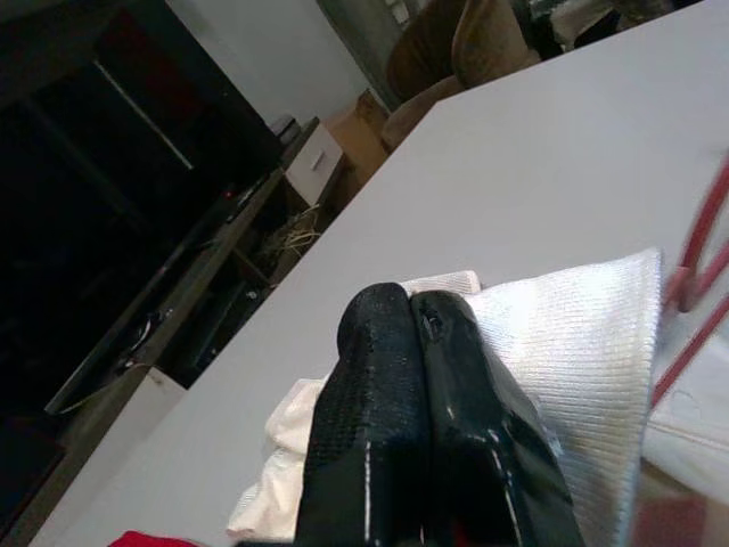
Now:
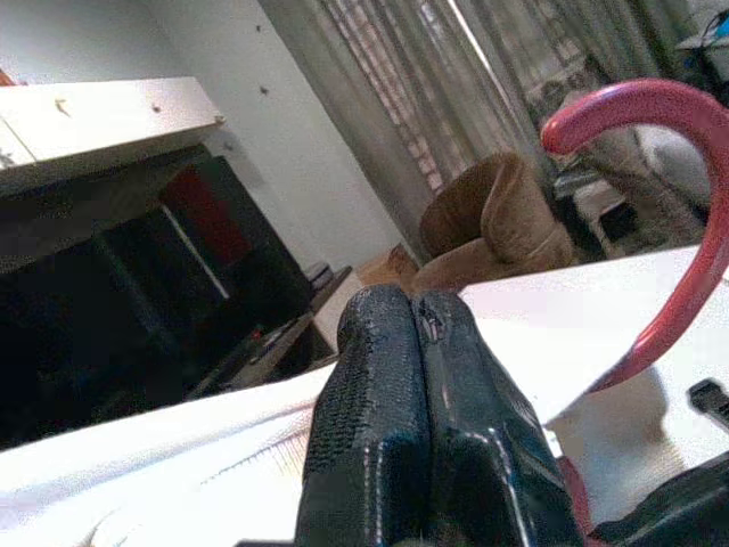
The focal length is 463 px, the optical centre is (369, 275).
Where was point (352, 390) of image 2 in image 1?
on the gripper
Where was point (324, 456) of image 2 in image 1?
on the gripper
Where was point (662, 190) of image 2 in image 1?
out of view
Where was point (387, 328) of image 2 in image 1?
on the gripper
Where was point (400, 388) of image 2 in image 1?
on the gripper
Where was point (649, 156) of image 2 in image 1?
out of view
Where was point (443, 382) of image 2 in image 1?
on the gripper
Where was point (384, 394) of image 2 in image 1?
on the gripper
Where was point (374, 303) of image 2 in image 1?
on the gripper
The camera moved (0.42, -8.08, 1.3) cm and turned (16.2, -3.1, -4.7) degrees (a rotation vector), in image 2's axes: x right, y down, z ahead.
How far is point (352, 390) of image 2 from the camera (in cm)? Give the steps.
Same point in image 1: it moves with the camera, so can't triangulate
Depth by eye ≈ 6.4 cm
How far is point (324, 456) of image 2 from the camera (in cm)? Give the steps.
Same point in image 1: it moves with the camera, so can't triangulate
Depth by eye ≈ 5.9 cm
